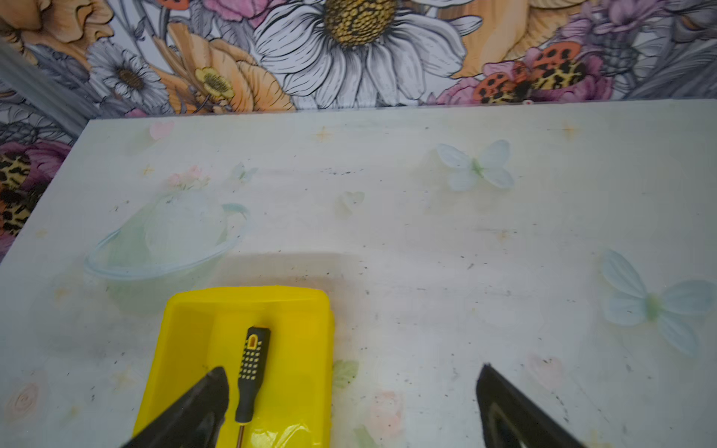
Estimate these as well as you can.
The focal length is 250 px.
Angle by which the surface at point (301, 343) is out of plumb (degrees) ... 89
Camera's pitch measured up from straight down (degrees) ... 25
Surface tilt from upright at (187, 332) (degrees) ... 7
